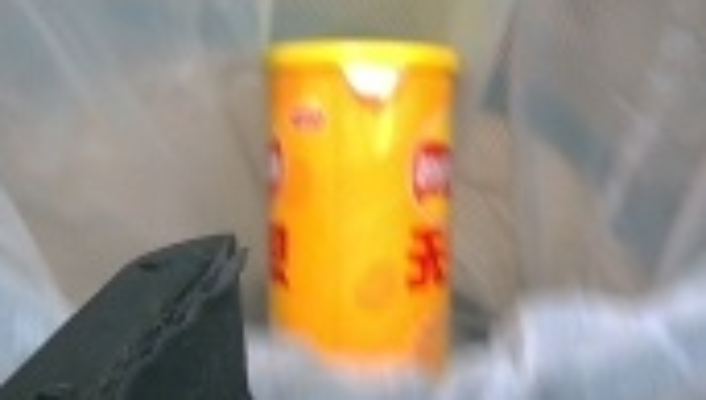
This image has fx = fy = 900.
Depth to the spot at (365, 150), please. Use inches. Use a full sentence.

From the lens, the spot at (365, 150) is about 11.8 in away.

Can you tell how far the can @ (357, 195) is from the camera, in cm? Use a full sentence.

From the lens, the can @ (357, 195) is about 30.0 cm away.

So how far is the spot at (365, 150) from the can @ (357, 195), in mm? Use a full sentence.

A string stretched from the spot at (365, 150) to the can @ (357, 195) would measure 15 mm.

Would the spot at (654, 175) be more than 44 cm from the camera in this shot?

No.

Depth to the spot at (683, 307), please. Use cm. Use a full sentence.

Measured from the camera, the spot at (683, 307) is 14.3 cm away.

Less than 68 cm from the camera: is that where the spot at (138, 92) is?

Yes.

